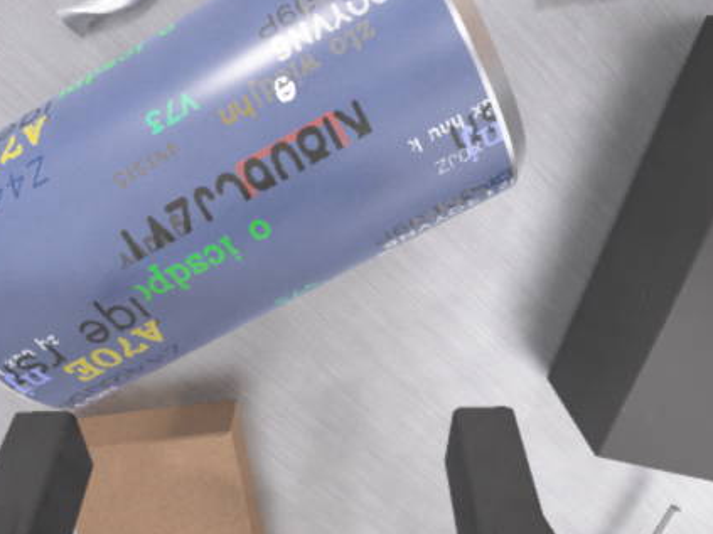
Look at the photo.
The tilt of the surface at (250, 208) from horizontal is 7 degrees.
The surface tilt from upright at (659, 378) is 90 degrees.
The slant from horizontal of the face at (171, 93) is 41 degrees.
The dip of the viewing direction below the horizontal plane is 69 degrees.
